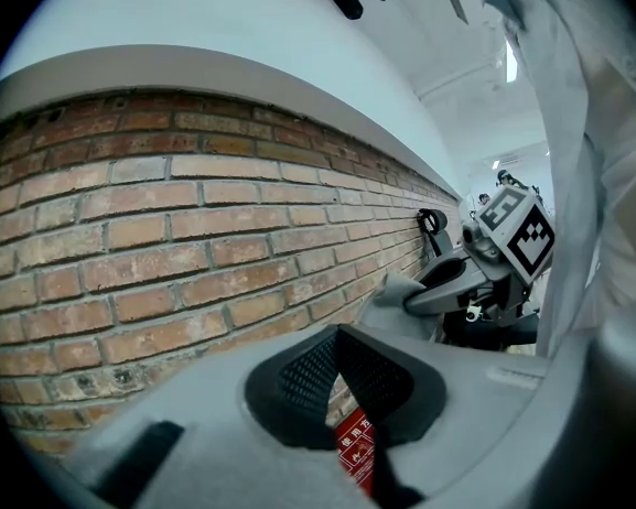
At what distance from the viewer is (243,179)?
32.4 cm

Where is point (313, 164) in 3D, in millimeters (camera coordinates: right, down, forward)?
(-16, -261, 445)

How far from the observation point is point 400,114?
678 mm

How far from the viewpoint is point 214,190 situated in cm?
28.8

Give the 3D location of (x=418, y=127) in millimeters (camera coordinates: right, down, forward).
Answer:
(738, -957, 917)

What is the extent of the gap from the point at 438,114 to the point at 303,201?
11.809ft

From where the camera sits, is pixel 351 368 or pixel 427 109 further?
pixel 427 109

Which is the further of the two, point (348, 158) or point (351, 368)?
point (348, 158)

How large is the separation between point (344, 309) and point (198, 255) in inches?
14.79

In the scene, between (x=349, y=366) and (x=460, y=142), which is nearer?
(x=349, y=366)

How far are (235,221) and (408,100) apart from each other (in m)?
1.74

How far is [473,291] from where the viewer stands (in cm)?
13.5

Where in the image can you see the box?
(355, 450)

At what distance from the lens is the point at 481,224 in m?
0.14

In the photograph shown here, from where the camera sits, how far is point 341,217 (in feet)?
1.60

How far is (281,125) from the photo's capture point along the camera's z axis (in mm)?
389

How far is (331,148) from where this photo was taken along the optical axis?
1.641 feet

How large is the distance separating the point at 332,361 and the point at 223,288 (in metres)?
0.26
